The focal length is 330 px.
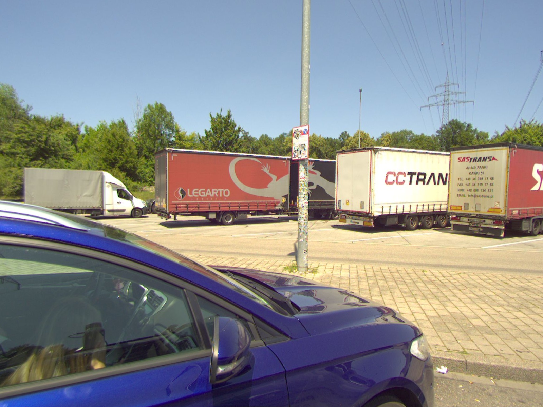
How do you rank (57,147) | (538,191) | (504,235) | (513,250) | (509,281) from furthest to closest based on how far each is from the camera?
(57,147) → (538,191) → (504,235) → (513,250) → (509,281)

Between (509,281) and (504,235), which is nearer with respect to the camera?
(509,281)

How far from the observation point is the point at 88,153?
38219mm

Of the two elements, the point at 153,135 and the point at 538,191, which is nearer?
the point at 538,191

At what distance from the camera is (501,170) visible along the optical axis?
14460 mm

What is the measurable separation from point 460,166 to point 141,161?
106ft

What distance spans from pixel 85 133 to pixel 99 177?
25.7 meters

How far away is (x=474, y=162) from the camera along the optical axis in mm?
15588

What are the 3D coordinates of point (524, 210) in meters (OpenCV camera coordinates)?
(11.54, 0.29, 15.74)

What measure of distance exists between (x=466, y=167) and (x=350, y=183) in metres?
5.20

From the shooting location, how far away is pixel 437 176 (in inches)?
738

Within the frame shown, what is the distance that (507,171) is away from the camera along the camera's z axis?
14.7m

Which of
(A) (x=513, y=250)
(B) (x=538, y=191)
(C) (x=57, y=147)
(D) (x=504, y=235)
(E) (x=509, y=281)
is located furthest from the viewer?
(C) (x=57, y=147)

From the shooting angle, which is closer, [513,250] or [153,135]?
[513,250]

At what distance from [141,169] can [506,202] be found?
36.4 metres

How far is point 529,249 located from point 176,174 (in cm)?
1512

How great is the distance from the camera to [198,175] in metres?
18.0

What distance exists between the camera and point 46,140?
37.6m

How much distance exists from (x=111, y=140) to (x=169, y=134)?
6790 mm

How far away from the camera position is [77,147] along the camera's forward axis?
42.1 metres

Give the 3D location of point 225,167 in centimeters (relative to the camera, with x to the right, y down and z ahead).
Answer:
(-263, -197, 1887)

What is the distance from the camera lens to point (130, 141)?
4230 cm

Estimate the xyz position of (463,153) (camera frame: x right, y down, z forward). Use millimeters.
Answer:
(8956, -2268, 15981)
